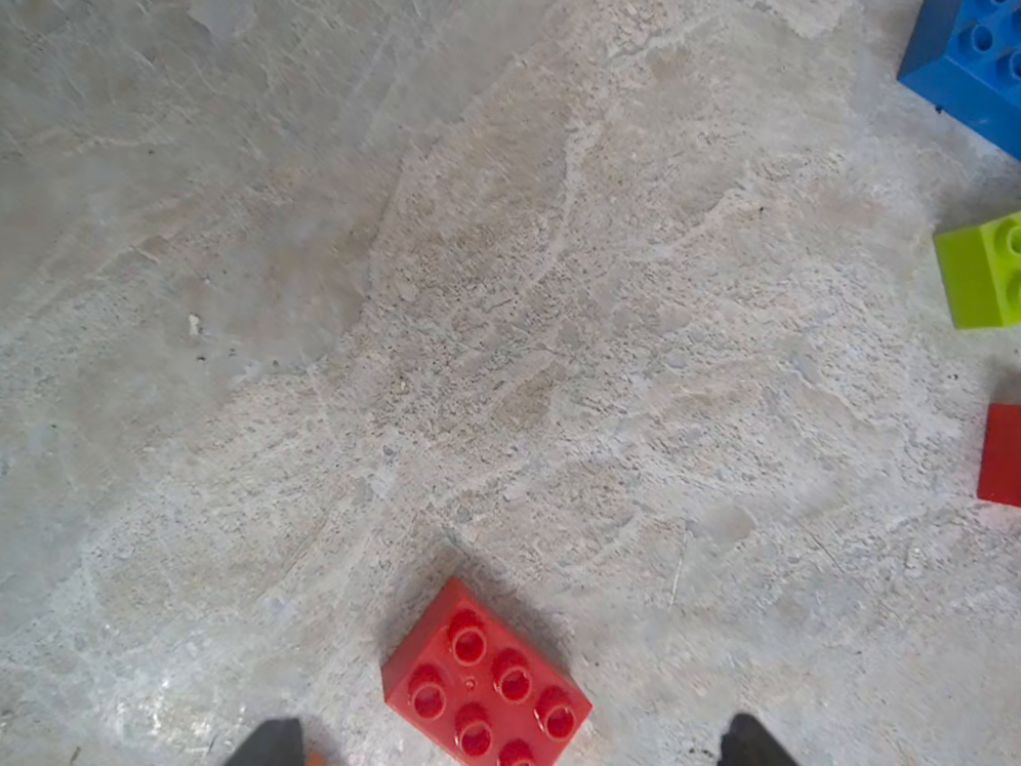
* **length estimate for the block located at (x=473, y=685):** 49 mm
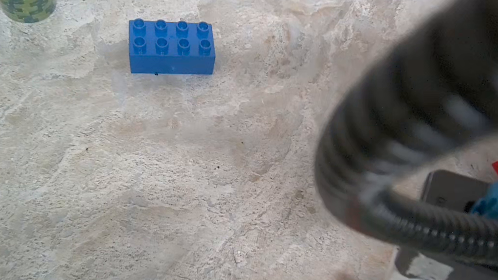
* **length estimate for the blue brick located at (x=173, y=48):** 60 mm
